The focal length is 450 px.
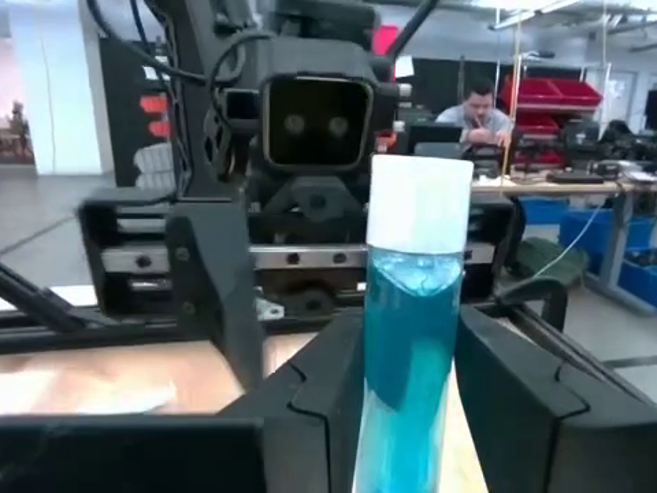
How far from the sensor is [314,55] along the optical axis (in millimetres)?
188

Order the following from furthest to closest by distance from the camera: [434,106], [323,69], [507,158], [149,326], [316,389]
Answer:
[434,106]
[507,158]
[149,326]
[323,69]
[316,389]

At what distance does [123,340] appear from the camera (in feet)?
1.622

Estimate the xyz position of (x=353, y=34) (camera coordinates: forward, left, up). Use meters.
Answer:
(0.235, -0.014, 0.112)

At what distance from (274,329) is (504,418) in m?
0.456

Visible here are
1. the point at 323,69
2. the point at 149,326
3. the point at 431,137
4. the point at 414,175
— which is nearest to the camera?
the point at 414,175

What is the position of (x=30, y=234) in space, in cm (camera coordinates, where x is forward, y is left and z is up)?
(354.5, 225.7, 8.8)

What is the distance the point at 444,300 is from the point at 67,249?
146.77 inches

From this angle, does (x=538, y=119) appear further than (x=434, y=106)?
No

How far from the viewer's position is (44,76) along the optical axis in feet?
14.741

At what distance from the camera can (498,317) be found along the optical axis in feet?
1.791

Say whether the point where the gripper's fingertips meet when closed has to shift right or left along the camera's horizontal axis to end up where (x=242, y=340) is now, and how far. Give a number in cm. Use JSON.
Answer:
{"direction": "left", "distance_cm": 4.6}

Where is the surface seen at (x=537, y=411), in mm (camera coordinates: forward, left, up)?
(61, -30, -24)

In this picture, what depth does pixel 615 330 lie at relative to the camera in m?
2.240

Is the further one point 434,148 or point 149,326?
point 434,148

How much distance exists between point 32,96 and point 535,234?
4846 mm

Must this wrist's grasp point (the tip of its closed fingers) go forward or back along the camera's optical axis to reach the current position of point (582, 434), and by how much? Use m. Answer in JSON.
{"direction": "back", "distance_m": 0.057}

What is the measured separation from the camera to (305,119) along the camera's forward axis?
19.0 cm

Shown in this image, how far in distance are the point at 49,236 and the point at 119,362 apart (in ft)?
12.207

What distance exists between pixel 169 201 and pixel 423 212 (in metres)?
0.122

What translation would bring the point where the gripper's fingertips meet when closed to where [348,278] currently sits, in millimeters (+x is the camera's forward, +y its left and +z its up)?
(97, 10, 4)

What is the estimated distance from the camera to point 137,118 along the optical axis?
4085 millimetres

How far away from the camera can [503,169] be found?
224.4cm

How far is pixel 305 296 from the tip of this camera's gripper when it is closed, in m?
0.105

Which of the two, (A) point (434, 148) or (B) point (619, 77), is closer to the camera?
(A) point (434, 148)

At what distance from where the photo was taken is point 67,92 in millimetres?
4544

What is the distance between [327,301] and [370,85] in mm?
99
